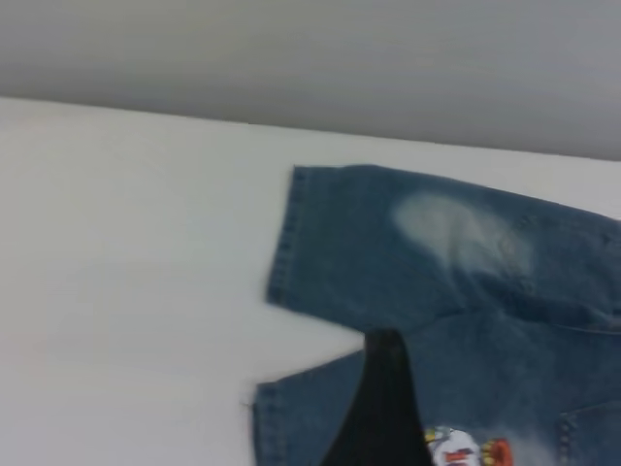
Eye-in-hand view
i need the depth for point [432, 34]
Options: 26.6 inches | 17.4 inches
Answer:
26.6 inches
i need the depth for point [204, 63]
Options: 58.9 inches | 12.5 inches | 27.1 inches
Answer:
27.1 inches
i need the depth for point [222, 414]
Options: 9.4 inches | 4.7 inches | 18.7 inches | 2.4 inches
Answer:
18.7 inches
